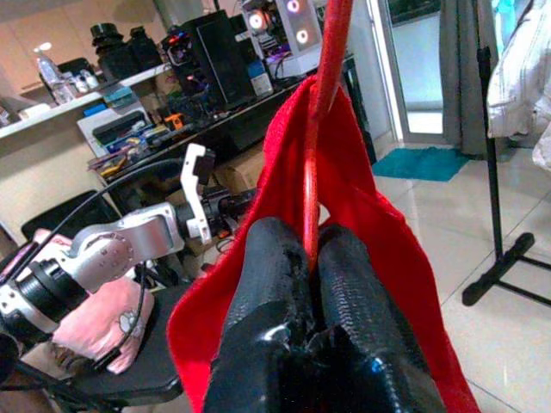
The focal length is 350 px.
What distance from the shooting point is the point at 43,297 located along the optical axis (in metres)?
0.350

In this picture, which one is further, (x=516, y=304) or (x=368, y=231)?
(x=516, y=304)

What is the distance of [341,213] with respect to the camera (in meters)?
0.125

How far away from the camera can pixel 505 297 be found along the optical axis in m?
0.988

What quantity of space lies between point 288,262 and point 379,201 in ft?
0.215

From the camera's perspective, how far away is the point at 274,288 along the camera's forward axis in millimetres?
63

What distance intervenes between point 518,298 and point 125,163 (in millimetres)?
1524

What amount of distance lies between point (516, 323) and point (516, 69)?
0.656 m

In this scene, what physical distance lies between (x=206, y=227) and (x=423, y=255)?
321mm

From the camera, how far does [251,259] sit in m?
0.071

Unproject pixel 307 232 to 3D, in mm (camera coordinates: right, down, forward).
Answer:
(8, 7, 85)

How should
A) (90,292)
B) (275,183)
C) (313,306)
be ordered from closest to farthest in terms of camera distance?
1. (313,306)
2. (275,183)
3. (90,292)

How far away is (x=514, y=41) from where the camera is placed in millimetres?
707

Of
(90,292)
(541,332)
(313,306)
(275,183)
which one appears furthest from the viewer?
(541,332)

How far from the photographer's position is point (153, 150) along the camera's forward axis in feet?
4.994

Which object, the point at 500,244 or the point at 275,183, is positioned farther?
the point at 500,244

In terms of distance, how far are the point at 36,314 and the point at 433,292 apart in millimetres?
380

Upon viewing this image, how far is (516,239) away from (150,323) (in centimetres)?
117.9

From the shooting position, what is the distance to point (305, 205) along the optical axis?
9.0cm

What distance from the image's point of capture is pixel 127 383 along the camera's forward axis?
857 mm

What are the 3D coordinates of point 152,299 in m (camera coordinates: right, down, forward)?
(-0.372, 0.294, 1.064)

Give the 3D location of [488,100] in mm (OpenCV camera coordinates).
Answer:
(481, -233, 770)
